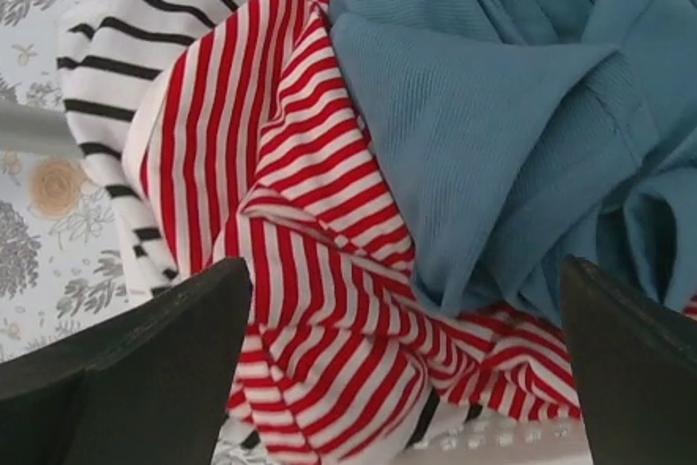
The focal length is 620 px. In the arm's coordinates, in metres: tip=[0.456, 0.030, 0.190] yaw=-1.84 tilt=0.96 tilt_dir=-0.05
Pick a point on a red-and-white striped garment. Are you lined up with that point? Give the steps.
Red-and-white striped garment: pixel (253, 161)
Spot straight below the gripper: (459, 258)
Gap right in the image ≈ -0.087 m
Gap up in the image ≈ 0.036 m
Image right, in the arm's axes = (cos(yaw), sin(yaw)) = (cos(-1.84), sin(-1.84)) = (-0.266, -0.964)
Image up, in the arm's axes = (-sin(yaw), cos(yaw)) = (0.964, -0.266)
Move = gap right × image right + gap up × image up = -0.087 × (-0.266, -0.964) + 0.036 × (0.964, -0.266) = (0.058, 0.074) m
Goal = tip + move = (0.456, 0.030) + (0.058, 0.074) = (0.514, 0.104) m
Length of the move = √(0.058² + 0.074²) = 0.094 m
Lined up (within 0.02 m)? 0.094 ≥ 0.02, so no
